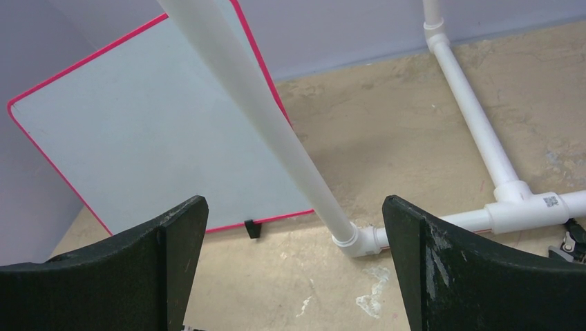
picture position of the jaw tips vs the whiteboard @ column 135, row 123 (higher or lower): lower
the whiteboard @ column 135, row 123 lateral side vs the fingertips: left
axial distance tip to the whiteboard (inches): 10
